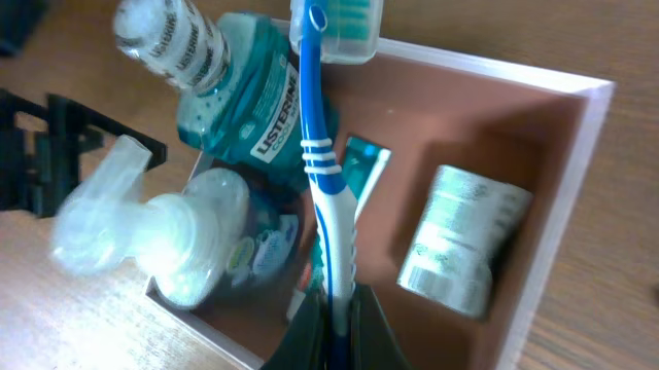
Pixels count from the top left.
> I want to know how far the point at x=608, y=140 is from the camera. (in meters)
0.221
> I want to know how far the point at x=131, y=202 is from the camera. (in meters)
0.136
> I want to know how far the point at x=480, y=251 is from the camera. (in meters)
0.201
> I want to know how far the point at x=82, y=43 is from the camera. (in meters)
0.426
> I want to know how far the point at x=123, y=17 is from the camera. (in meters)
0.123
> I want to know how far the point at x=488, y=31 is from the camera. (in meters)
0.262
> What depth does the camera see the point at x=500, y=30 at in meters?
0.258
